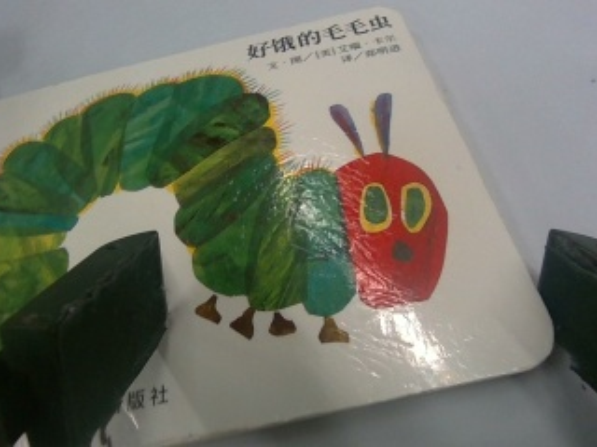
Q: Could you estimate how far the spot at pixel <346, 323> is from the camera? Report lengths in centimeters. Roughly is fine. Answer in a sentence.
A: Looking through the camera, the spot at pixel <346, 323> is about 9 cm away.
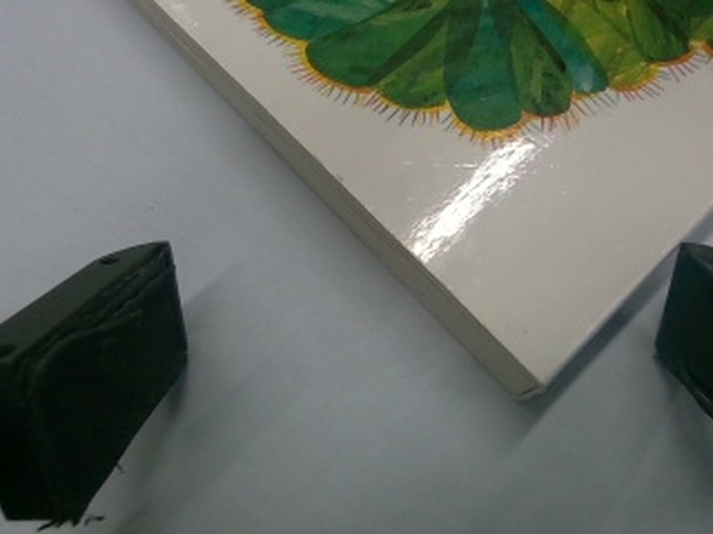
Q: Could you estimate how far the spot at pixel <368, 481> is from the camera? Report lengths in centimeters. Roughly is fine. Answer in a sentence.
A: Looking through the camera, the spot at pixel <368, 481> is about 9 cm away.
